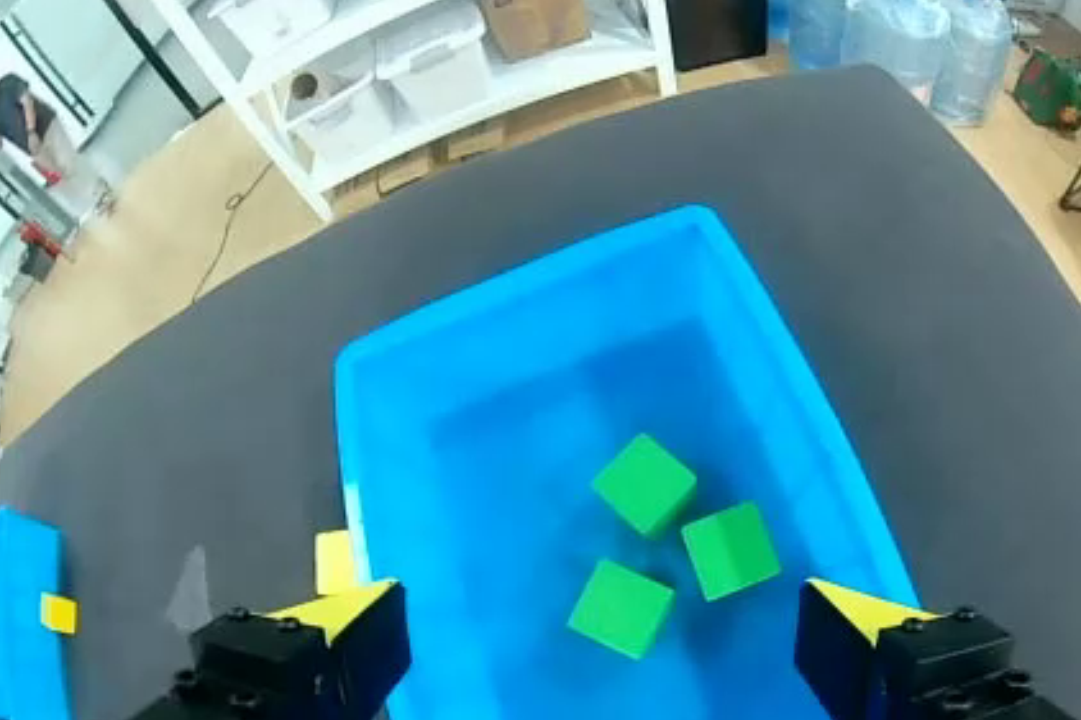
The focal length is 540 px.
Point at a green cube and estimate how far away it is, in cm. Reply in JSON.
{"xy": [733, 557], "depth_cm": 18.7}
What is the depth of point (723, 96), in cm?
33.9
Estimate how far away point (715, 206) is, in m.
0.298
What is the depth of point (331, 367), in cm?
30.2
